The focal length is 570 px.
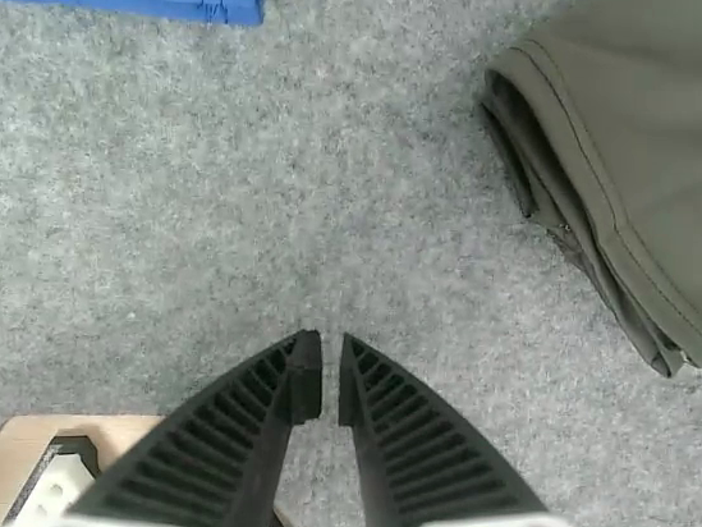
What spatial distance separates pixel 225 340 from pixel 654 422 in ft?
0.69

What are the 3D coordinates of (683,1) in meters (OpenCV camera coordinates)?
(0.136, -0.107, 0.233)

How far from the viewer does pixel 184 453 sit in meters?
0.09

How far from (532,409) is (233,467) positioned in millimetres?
211

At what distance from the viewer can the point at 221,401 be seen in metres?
0.11

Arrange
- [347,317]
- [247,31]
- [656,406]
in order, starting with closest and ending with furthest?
[247,31]
[347,317]
[656,406]

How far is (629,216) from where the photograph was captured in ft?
0.77

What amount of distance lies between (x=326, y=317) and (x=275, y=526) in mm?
96

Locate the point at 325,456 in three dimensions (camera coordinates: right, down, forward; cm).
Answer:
(-1.1, 8.6, 25.8)

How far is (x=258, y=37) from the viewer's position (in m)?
0.22

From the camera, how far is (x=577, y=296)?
0.870 ft

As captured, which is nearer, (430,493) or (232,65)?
(430,493)

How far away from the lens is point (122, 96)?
0.723 ft

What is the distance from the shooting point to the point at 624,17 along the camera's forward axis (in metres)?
0.23

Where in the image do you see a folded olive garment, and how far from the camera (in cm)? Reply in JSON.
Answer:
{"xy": [627, 165], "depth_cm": 22.9}

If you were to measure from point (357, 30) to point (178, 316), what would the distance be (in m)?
0.14

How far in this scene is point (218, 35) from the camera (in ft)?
0.73

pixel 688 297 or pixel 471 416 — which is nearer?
pixel 688 297
